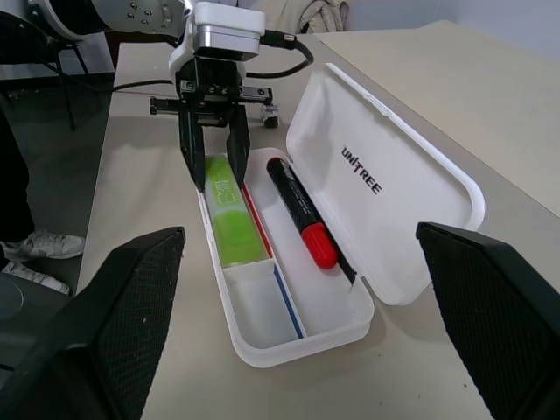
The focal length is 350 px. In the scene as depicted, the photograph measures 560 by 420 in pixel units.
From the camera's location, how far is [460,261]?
0.253ft

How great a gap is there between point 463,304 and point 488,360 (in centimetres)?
1.2

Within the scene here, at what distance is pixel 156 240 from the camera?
8.0cm

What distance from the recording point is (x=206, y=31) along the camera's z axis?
203 mm

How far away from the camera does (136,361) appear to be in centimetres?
6.5

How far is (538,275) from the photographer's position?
0.063 m

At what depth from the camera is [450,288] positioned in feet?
0.269

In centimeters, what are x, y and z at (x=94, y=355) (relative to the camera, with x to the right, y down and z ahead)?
(-2.8, 2.2, 5.2)

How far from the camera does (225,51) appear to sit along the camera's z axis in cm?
21.3

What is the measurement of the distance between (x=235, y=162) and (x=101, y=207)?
0.314 ft

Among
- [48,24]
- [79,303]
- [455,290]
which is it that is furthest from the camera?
[48,24]

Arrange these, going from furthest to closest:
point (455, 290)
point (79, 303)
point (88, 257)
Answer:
point (88, 257)
point (455, 290)
point (79, 303)

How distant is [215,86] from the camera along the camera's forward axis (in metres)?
0.229

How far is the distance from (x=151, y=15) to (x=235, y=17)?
0.097 meters

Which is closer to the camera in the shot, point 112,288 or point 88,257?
point 112,288

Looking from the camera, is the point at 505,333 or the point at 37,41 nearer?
the point at 505,333

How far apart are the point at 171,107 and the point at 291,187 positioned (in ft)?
0.390

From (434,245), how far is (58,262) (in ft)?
3.399

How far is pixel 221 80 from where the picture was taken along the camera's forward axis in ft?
0.764

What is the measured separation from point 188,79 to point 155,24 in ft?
0.209

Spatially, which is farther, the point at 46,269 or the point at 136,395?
the point at 46,269

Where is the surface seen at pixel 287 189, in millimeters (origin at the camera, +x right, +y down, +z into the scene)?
(8, -15, 230)

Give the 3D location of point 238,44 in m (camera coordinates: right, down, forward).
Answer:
(-0.023, -0.102, 0.208)
